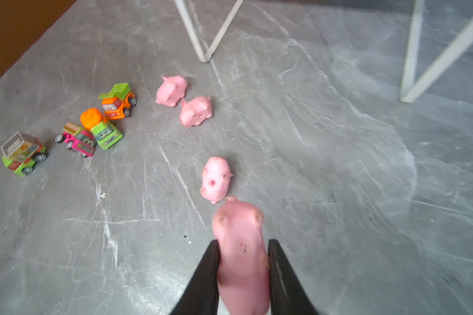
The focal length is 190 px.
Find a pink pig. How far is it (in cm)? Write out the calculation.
Location: (238, 219)
Opposite edges: (220, 257), (266, 253)
Span in pixels = sqrt((266 - 220)**2 + (257 - 253)**2) = 46 px
True span ~ 2.1 cm
Depth = focal length * true span / span in pixels = 190 * 2.1 / 46 = 8.7 cm
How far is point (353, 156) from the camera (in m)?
0.215
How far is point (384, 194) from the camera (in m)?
0.194
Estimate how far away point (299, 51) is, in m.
0.288
